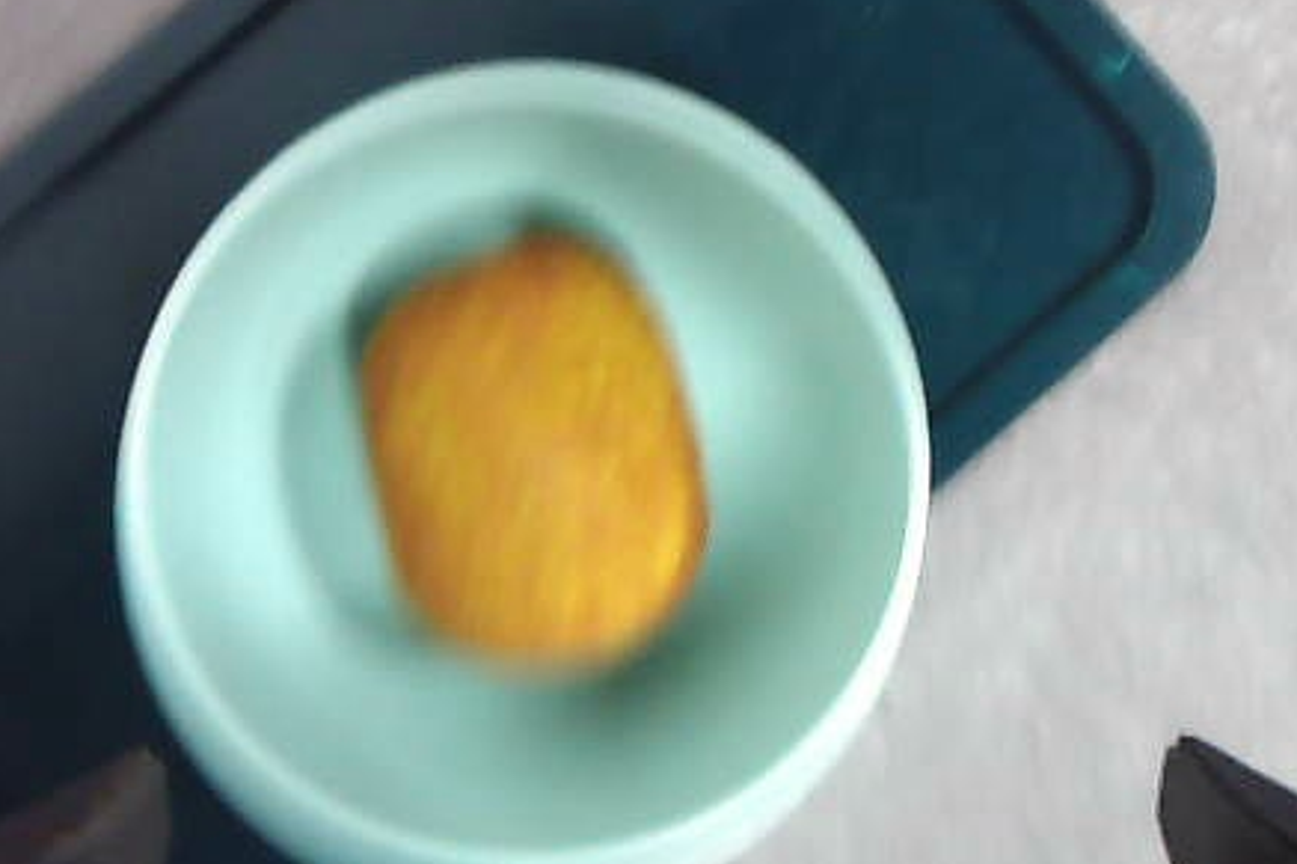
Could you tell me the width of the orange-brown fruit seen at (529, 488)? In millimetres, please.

I'd say 53 millimetres.

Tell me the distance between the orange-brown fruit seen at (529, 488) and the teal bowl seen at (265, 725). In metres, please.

Best guess: 0.055 metres.

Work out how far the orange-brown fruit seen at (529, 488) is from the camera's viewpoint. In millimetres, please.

About 215 millimetres from the camera.

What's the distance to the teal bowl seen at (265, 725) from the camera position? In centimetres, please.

Around 21.1 centimetres.

